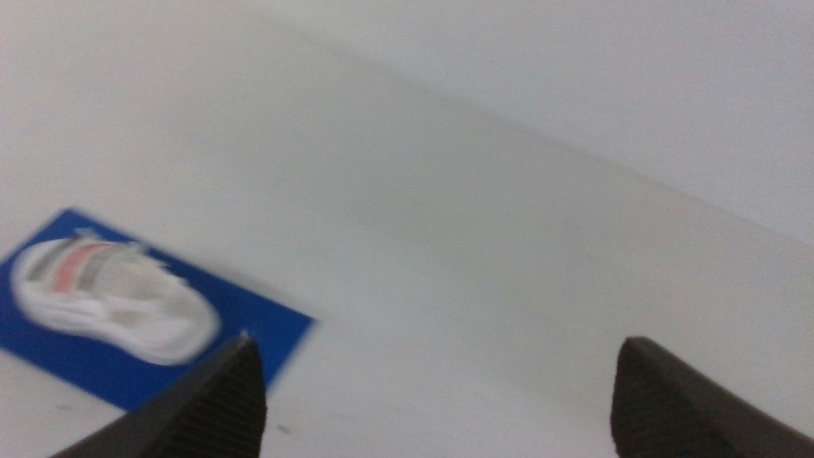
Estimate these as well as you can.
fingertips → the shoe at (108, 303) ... 26.1cm
